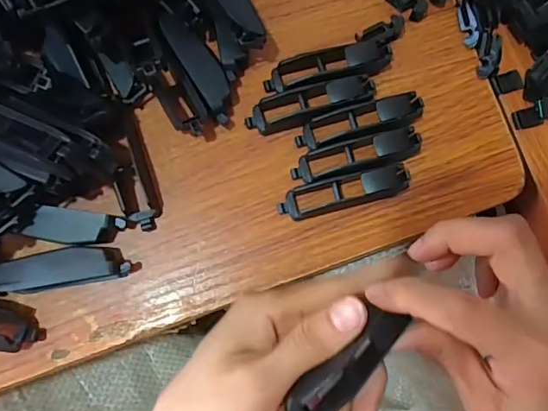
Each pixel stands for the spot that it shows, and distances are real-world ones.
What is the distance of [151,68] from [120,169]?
59 mm

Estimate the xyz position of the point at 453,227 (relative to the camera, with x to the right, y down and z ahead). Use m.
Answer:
(0.078, 0.010, 0.201)

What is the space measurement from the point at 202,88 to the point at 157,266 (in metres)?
0.10

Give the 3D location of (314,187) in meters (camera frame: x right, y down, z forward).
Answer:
(0.024, -0.010, 0.279)

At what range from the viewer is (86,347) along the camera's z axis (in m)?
0.27

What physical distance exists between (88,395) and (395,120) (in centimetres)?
31.9

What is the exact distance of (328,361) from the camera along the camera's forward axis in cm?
19.9

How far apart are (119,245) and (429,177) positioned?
18.6cm

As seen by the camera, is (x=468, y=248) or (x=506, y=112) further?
(x=506, y=112)

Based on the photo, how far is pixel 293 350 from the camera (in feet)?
0.65

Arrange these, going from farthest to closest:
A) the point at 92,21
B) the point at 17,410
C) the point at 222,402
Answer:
the point at 17,410 → the point at 92,21 → the point at 222,402

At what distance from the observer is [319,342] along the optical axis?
198 millimetres

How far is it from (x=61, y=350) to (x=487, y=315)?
0.22 m

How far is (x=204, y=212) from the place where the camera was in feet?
0.94

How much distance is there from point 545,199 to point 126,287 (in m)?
0.26

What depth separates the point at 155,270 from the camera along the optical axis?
281 mm

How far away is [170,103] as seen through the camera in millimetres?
291

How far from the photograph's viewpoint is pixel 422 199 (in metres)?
0.29

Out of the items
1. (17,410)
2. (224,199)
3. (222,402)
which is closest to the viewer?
(222,402)

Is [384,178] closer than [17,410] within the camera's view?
Yes

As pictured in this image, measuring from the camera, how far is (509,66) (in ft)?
0.99

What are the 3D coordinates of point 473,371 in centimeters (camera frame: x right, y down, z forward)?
(8.8, 7.3, 20.1)

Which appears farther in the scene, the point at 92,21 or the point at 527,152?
the point at 527,152
